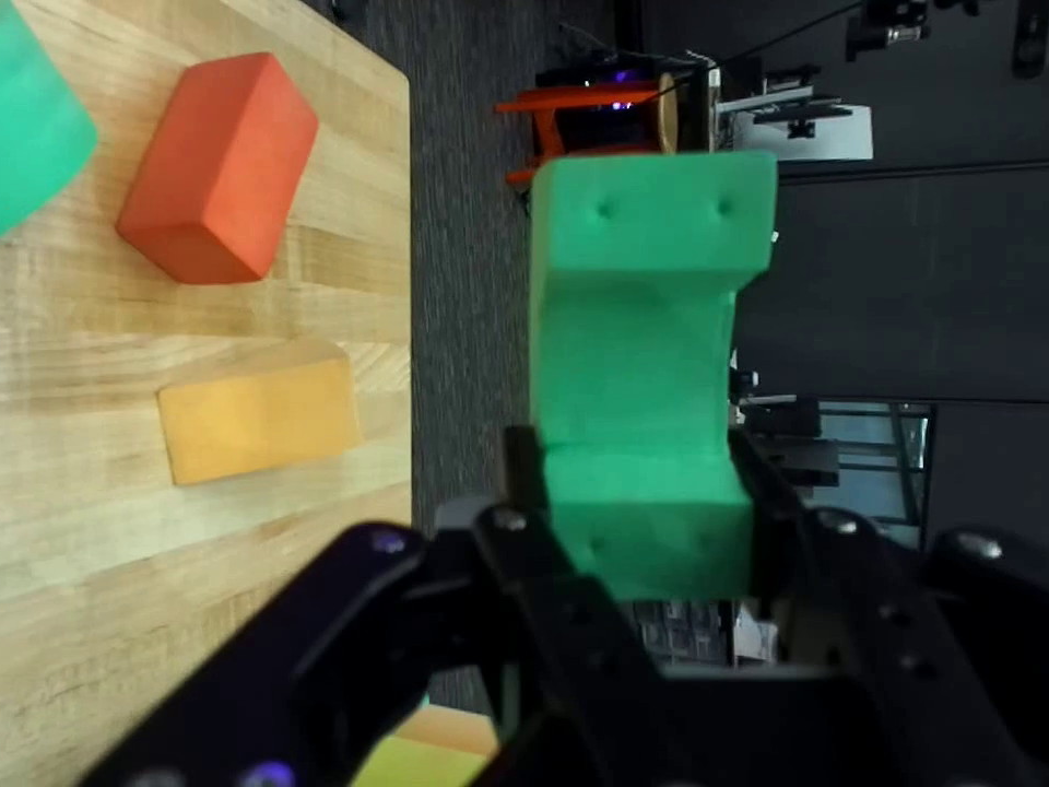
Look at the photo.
After rotating the picture half a turn, is the green arch block at (646, 361) on the left or right of the red block at (219, 169)? left
To slide the green arch block at (646, 361) until it touches the red block at (219, 169), which way, right or left, must the green arch block at (646, 361) be pushed as seen in the image? left
If a torch held at the camera lights two identical objects, which ends up lit more strongly, the green arch block at (646, 361) or the red block at (219, 169)? the green arch block
Which of the green arch block at (646, 361) or the red block at (219, 169) leaves more empty space between itself and the top of the image? the green arch block
